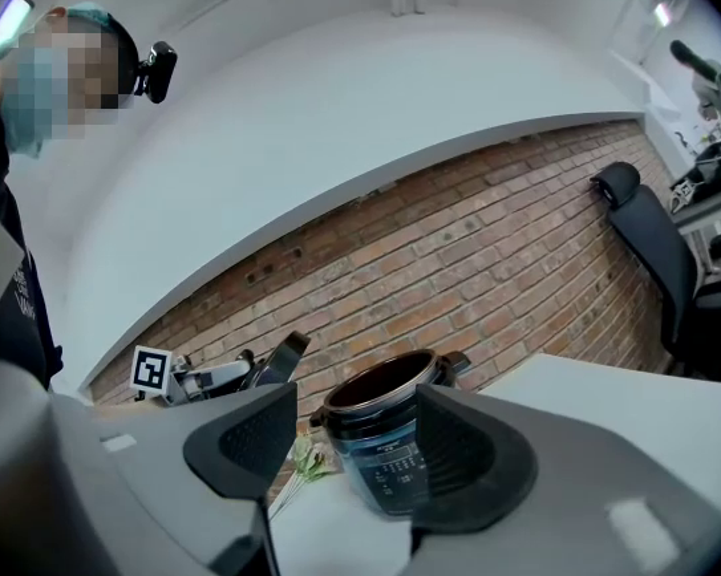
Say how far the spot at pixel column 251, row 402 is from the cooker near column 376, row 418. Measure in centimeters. 22.2 cm
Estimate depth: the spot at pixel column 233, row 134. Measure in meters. 0.595 m
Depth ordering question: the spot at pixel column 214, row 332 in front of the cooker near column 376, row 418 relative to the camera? No
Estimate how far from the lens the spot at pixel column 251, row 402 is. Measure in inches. 2.3 in
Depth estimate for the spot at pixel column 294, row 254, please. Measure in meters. 0.643 m
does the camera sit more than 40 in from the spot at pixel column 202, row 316 No
